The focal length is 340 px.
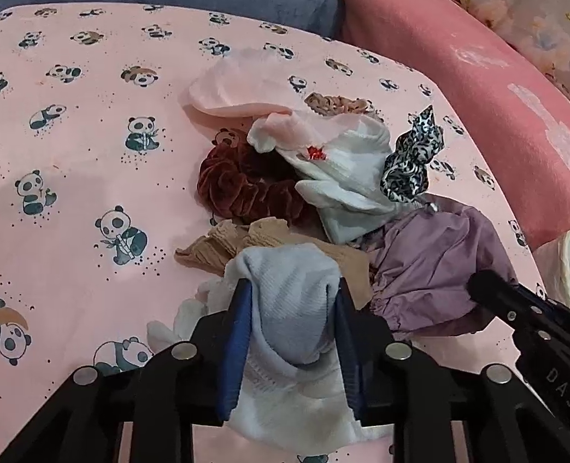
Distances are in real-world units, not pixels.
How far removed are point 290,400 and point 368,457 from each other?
0.075 meters

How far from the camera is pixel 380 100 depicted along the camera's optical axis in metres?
0.342

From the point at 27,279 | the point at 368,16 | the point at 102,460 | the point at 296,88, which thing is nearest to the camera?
the point at 102,460

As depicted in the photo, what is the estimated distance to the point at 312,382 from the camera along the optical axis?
0.123 meters

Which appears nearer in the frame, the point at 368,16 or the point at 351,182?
the point at 351,182

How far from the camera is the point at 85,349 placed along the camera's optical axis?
0.140 meters

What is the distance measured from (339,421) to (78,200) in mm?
186

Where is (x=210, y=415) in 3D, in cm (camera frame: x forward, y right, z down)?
(6.6, -1.7, 4.2)

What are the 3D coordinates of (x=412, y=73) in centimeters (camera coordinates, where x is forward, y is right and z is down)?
(43.1, 18.9, -23.0)

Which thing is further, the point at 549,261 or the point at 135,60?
the point at 549,261

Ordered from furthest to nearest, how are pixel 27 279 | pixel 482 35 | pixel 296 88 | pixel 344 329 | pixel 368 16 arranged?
pixel 482 35, pixel 368 16, pixel 296 88, pixel 27 279, pixel 344 329

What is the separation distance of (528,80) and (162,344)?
871mm

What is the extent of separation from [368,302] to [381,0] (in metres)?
0.624

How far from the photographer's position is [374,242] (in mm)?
194

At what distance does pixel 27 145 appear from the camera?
181 mm

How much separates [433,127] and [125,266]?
7.67 inches

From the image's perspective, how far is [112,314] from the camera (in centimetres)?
15.4

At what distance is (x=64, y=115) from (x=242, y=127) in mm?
143

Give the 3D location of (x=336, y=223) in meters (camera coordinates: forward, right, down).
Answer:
(0.202, 0.031, -0.005)

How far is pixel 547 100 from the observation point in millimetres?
571

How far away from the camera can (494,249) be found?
0.170m

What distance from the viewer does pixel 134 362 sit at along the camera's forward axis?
14.6 centimetres

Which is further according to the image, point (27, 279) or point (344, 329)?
point (27, 279)
